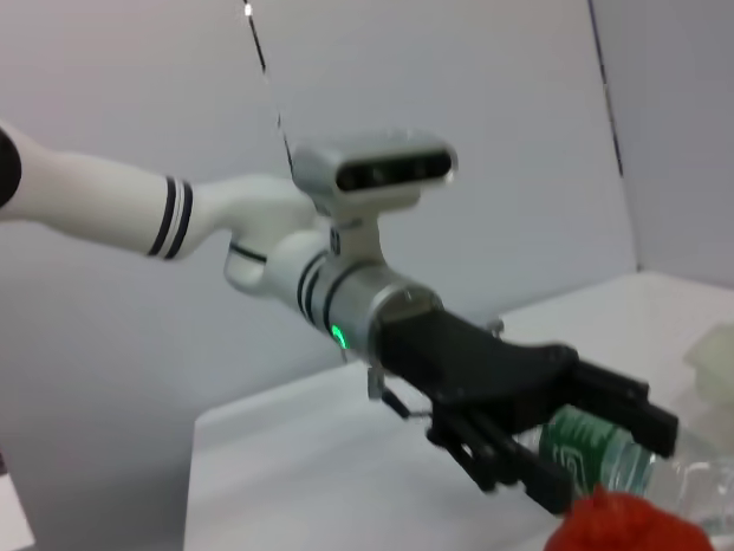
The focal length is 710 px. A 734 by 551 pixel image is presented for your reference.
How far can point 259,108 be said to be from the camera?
83.5cm

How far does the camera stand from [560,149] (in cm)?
89.9

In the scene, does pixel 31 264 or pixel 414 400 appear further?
pixel 31 264

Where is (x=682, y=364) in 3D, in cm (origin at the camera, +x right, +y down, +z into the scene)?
(27.4, 7.8, 62.4)

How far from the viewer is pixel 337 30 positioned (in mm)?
840

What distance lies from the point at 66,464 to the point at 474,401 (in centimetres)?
66.0

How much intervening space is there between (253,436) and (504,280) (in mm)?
383

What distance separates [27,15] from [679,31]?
0.694m

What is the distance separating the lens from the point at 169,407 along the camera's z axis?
33.97 inches

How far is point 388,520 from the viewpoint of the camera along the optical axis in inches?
19.69

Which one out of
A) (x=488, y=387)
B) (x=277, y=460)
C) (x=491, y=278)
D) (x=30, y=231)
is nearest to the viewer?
(x=488, y=387)

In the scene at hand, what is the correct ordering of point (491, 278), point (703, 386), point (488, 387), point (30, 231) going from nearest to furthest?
point (488, 387), point (703, 386), point (30, 231), point (491, 278)

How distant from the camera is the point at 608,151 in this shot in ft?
2.977

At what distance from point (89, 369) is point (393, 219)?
0.400 meters

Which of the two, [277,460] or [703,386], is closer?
[703,386]

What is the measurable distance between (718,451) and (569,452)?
8.3 cm

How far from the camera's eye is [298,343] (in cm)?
87.8

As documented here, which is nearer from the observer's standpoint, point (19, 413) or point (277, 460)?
point (277, 460)

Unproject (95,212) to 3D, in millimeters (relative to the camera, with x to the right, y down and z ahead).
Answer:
(-185, -43, 494)

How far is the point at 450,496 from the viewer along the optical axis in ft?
1.675

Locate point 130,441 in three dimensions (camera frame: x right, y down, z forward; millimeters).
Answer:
(-281, 198, 861)

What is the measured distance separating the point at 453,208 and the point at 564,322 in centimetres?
19.7

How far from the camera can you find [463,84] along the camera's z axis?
0.870 metres
